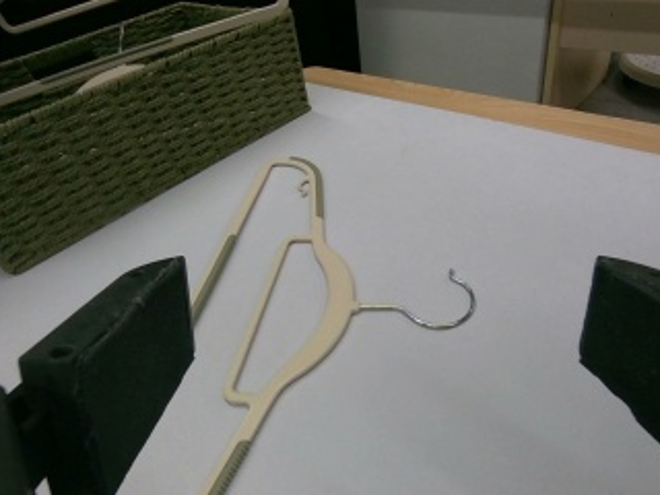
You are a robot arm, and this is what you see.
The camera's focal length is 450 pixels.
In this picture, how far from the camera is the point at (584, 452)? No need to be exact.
About 211 mm.
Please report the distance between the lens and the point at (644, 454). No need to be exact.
About 205 mm.
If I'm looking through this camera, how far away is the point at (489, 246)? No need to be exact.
About 330 mm.
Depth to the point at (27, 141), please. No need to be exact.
About 379 mm.
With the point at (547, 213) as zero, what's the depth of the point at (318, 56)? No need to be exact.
About 1233 mm.
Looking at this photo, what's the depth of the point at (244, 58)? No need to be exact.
About 488 mm.
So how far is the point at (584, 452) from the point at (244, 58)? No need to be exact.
About 464 mm.
